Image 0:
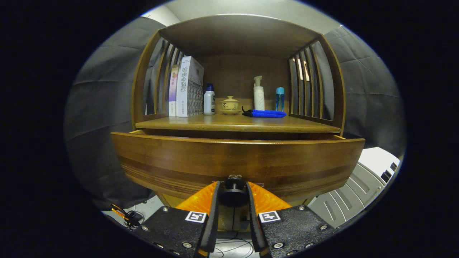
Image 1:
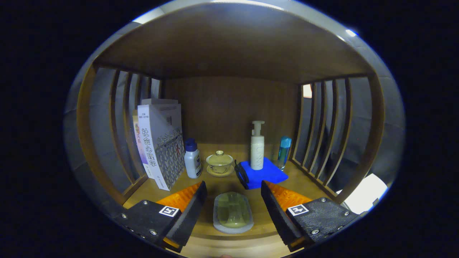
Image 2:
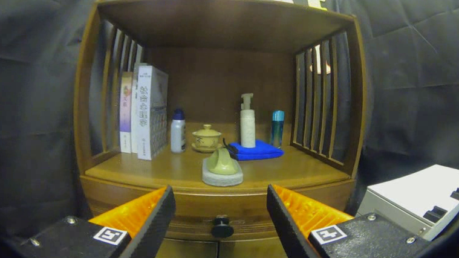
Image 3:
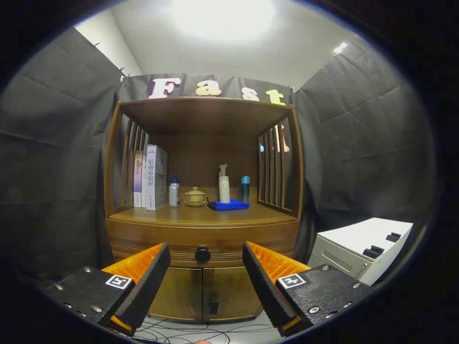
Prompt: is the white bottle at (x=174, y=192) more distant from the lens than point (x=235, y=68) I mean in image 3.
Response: nope

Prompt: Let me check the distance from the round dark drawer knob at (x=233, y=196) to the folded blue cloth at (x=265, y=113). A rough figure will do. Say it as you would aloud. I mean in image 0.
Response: three hundred thirty-nine millimetres

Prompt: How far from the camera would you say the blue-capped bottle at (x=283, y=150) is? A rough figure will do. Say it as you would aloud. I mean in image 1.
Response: three hundred fifty-one millimetres

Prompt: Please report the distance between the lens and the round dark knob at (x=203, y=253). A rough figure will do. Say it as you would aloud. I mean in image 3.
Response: three hundred six millimetres

